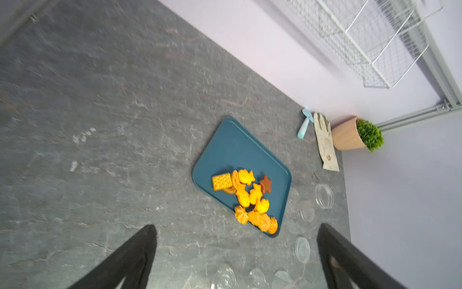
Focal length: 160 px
Prompt: I need the approach-axis distance from the fingertips to the blue tray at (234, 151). Give it in cm.
Response: Around 34.6 centimetres

Prompt: What's the fingertip-to-target distance if the target is the brown star in cm?
Response: Around 39.7 centimetres

Prompt: How far is the blue tray laterally from where the fingertips are in cm?
Response: Right: 0.7 centimetres

